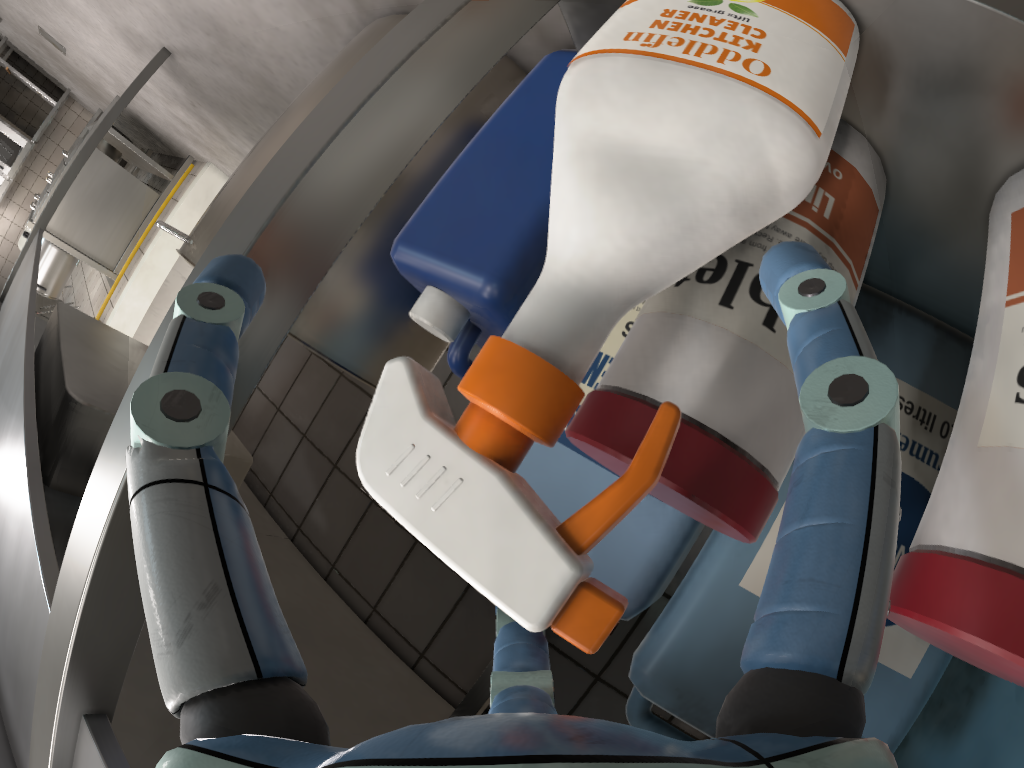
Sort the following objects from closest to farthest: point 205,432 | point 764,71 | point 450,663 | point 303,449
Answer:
point 205,432 < point 764,71 < point 450,663 < point 303,449

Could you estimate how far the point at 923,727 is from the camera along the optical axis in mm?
279

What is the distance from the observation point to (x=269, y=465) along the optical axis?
3.715 feet

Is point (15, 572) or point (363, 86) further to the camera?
point (15, 572)

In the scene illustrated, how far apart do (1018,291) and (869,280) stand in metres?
0.181

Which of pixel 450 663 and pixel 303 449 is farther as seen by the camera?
pixel 303 449

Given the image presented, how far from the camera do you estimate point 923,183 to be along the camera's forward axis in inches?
7.26

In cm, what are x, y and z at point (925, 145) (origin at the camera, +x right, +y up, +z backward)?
(21.1, 12.2, -16.4)

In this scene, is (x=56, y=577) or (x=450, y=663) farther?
(x=450, y=663)

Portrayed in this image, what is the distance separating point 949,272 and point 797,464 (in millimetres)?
293

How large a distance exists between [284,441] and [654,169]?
3.934ft

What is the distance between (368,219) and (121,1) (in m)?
1.224

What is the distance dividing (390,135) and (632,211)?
9.8 cm

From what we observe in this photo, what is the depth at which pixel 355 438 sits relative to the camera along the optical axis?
104.9 centimetres

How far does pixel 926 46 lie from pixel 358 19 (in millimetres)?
674

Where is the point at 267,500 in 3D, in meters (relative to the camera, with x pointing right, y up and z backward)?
(-0.614, -0.292, -1.098)

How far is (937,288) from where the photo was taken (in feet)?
0.779

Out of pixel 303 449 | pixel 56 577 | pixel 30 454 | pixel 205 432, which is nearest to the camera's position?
pixel 205 432

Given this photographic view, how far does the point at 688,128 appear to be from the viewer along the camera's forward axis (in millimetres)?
127

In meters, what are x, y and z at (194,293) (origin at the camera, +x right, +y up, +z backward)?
(-0.068, 0.020, -0.089)

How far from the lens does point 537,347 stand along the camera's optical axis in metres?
0.131

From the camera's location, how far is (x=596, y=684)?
0.688 meters

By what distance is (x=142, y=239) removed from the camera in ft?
7.033
